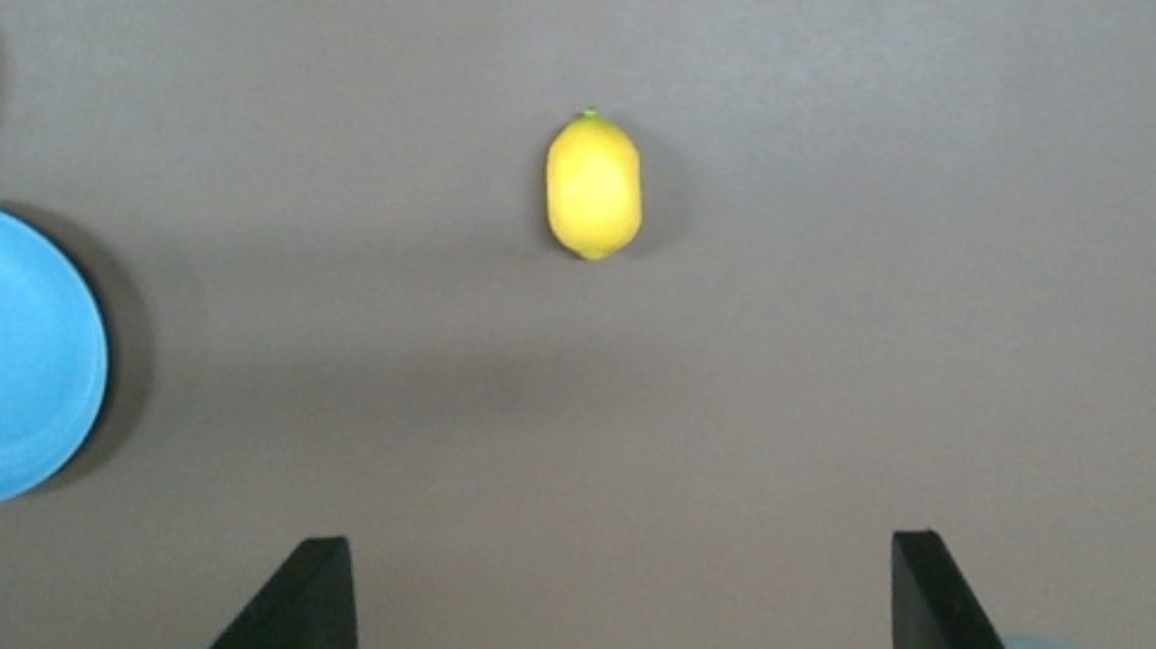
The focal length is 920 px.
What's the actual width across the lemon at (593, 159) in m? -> 0.055
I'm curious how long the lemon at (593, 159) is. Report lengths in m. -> 0.092
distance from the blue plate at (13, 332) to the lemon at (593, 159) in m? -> 0.396
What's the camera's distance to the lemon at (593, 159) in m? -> 0.542
